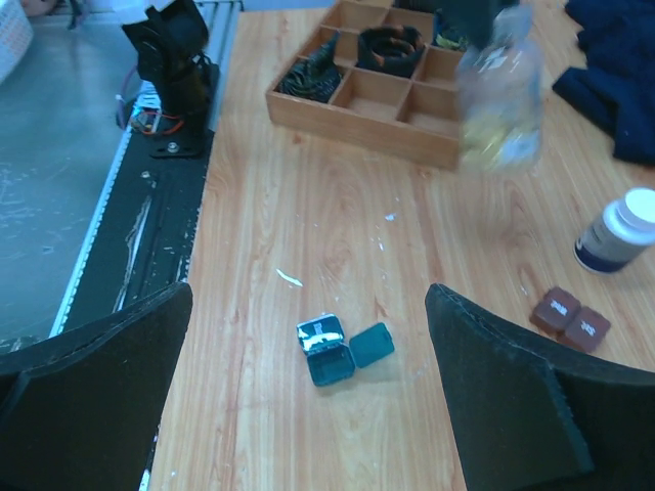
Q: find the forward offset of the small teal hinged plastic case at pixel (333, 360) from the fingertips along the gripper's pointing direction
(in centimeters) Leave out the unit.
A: 6.7
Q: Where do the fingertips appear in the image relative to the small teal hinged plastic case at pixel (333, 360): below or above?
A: above
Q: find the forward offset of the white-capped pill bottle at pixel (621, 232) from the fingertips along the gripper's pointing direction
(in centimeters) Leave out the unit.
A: 15.9
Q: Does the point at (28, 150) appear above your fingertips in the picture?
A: yes
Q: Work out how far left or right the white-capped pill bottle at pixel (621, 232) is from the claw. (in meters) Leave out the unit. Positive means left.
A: -0.278
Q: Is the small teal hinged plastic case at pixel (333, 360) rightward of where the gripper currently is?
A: yes
